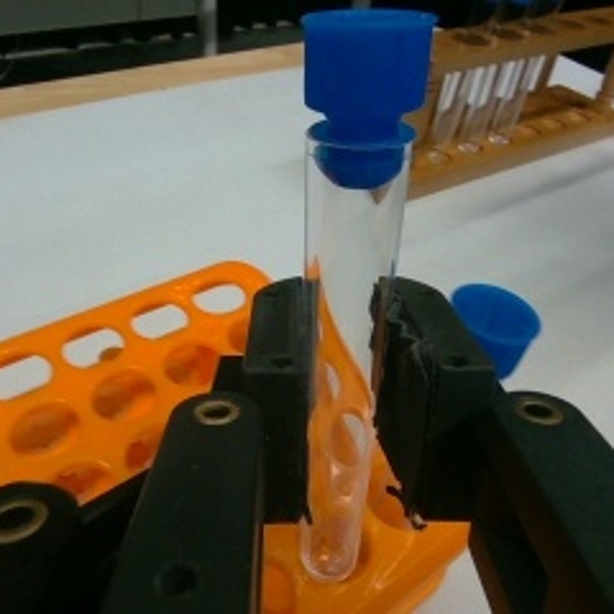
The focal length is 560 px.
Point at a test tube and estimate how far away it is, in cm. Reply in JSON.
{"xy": [369, 44], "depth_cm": 5.6}
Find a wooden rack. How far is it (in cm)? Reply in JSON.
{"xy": [569, 121], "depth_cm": 41.3}
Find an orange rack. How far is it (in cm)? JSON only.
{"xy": [44, 408], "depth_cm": 15.4}
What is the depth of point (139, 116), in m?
0.390
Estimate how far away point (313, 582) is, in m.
0.118
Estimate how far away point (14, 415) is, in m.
0.150
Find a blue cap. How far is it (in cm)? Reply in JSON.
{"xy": [500, 318], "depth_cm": 9.5}
